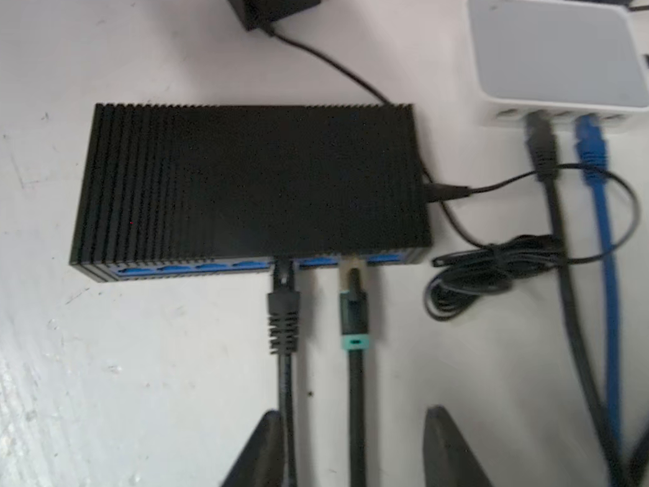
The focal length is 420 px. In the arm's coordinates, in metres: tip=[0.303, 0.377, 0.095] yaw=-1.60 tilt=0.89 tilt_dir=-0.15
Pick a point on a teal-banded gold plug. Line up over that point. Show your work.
Teal-banded gold plug: at (354, 312)
Spot straight below the gripper: (321, 408)
Error right in the picture ≈ 0.011 m
Error up in the picture ≈ 0.034 m
Picture right, in the arm's axes = (cos(yaw), sin(yaw)) = (cos(-1.60), sin(-1.60)) = (-0.029, -1.000)
Picture up, in the arm's axes = (-sin(yaw), cos(yaw)) = (1.000, -0.029)
Move = error right · picture right + error up · picture up = 0.011 · (-0.029, -1.000) + 0.034 · (1.000, -0.029) = (0.034, -0.012) m
Target = tip + move = (0.303, 0.377) + (0.034, -0.012) = (0.337, 0.365) m
Distance to move = √(0.034² + (-0.012)²) = 0.036 m
Already lined up (within 0.02 m)? 0.036 ≥ 0.02, so no
